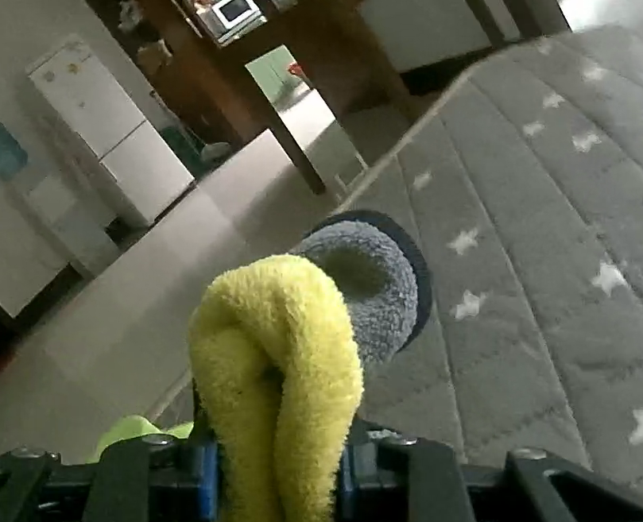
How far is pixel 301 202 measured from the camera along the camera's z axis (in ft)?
9.13

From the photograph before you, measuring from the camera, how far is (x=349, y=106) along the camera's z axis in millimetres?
3120

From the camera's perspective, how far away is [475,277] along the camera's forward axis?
37.4 cm

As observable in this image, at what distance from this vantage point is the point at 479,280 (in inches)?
14.53

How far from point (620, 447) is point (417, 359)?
0.14 m

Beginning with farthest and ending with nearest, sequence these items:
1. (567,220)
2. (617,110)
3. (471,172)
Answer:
(471,172), (617,110), (567,220)

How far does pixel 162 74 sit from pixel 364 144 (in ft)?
6.30

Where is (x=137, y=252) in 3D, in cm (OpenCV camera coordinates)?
(-123.4, -6.1, 383.3)

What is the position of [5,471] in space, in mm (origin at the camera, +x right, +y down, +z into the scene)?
(-48, 33, 77)

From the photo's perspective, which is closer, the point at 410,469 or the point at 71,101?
the point at 410,469

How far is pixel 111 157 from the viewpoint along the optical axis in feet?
12.04

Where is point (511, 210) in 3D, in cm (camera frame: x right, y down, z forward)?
(13.7, -3.7, 41.0)

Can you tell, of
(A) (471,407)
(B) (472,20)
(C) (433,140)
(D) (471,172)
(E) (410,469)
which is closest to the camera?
(E) (410,469)

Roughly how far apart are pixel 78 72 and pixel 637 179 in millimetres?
3867

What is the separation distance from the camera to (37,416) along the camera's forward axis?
274.0 centimetres

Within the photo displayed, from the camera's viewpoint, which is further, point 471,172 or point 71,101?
point 71,101

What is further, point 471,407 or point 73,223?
point 73,223

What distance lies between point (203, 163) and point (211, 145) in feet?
0.48

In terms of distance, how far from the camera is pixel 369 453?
9.7 centimetres

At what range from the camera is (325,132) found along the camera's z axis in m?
3.29

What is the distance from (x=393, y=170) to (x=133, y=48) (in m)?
3.90

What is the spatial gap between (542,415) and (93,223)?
13.240 ft

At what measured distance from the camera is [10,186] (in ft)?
12.05
